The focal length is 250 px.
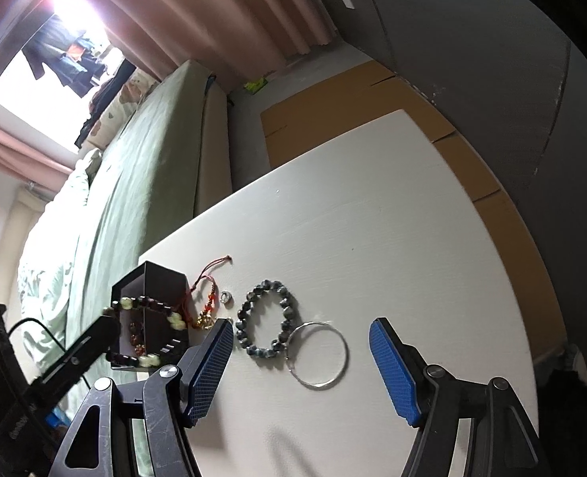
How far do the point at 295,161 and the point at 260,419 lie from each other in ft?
0.84

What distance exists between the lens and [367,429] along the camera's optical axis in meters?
0.13

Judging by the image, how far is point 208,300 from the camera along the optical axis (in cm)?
24.3

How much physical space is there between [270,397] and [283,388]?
16 mm

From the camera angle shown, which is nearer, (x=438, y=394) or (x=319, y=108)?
(x=438, y=394)

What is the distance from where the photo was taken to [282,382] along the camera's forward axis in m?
0.17

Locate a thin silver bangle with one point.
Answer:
(318,354)

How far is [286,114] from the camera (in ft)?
3.46

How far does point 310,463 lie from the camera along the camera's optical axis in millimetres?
130

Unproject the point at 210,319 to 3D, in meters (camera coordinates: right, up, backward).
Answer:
(-0.086, -0.082, -0.231)

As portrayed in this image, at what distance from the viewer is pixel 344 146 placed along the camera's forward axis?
0.23 meters

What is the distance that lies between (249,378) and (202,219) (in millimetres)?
202

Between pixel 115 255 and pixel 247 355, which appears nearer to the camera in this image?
pixel 247 355

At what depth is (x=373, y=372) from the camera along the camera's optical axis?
14.4cm

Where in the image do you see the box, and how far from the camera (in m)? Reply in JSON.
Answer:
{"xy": [165, 277], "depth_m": 0.247}

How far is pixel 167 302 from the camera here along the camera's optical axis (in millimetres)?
235

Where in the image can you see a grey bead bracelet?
(266, 320)

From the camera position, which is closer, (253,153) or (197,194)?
(197,194)

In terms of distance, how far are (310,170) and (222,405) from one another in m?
0.25

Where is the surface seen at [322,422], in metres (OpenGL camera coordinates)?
(0.021, -0.136, -0.143)
